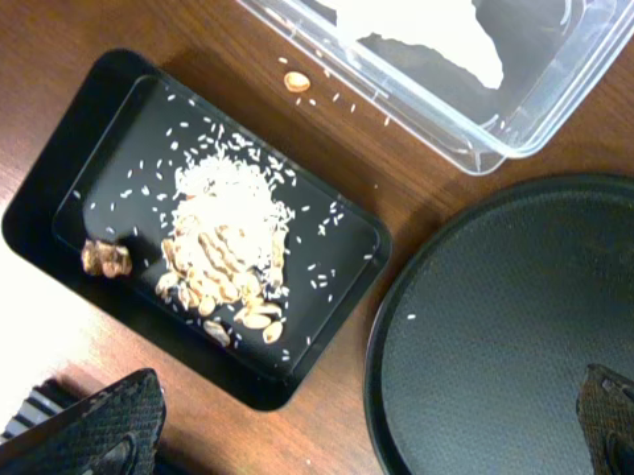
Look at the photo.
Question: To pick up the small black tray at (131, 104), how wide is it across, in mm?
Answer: Close to 191 millimeters.

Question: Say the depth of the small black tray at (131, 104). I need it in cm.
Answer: 36.4 centimeters, roughly.

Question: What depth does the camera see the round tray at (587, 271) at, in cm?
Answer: Approximately 37.7 centimeters.

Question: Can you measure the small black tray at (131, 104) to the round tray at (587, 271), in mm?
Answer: Roughly 421 millimeters.

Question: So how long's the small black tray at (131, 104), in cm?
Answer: 27.4 centimeters or so.

